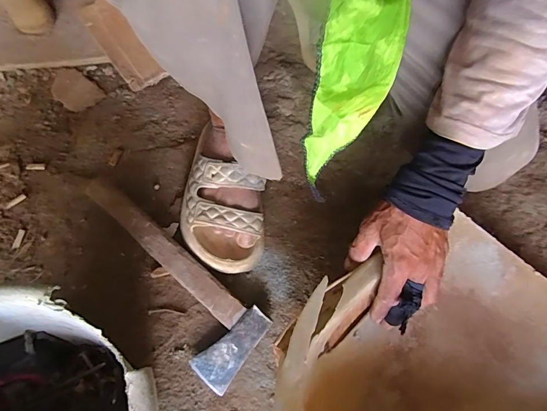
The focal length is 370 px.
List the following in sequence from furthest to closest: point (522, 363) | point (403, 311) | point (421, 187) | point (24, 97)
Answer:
point (24, 97)
point (522, 363)
point (403, 311)
point (421, 187)

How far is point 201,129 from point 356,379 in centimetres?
42.8

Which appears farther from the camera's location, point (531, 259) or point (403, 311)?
point (531, 259)

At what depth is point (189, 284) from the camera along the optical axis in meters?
0.463

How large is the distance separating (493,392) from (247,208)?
368mm

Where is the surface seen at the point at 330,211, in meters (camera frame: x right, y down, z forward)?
(0.084, 0.009, 0.555)

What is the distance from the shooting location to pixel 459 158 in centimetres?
35.8

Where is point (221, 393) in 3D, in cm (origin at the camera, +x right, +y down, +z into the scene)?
(-6.2, 22.4, 43.7)

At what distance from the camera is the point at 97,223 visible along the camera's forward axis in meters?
0.524

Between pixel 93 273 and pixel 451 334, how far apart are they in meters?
0.467

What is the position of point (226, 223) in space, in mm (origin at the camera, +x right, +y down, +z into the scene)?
(-60, 23, 471)

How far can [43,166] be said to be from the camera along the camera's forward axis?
569 mm

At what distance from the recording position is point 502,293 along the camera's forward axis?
463 millimetres

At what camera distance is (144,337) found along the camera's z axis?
464 millimetres

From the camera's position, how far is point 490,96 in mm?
342

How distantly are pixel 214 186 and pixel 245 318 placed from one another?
0.568ft

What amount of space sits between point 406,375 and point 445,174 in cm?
24.5

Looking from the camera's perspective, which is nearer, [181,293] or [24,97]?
[181,293]

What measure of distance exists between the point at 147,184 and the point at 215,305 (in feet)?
0.698

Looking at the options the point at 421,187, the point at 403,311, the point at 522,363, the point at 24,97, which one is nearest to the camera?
the point at 421,187

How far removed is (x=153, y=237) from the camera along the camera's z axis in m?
0.481

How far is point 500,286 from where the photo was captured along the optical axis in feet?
1.524

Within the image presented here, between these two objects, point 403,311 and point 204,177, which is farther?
point 204,177
